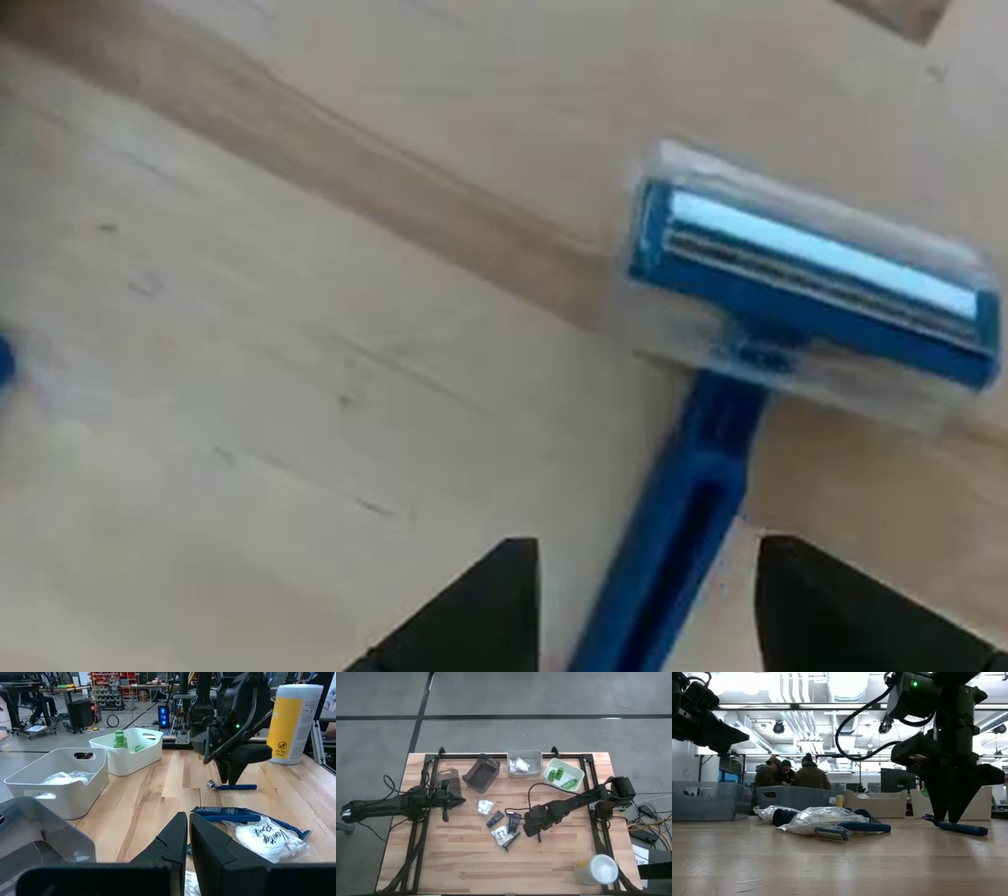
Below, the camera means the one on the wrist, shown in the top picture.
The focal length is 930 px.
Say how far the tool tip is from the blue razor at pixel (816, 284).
about 3.9 centimetres
